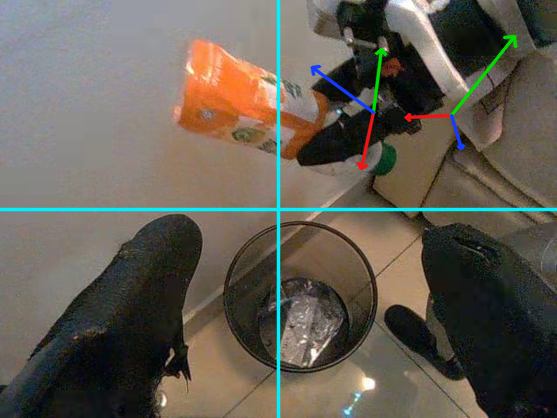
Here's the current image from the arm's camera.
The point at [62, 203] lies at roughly 15.2 in from the camera.
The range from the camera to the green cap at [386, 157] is 11.1 in.
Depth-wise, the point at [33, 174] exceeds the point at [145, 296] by 10.8 in.
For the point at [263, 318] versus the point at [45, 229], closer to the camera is the point at [45, 229].
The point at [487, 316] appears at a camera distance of 2.8 in.
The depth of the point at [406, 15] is 6.9 in.
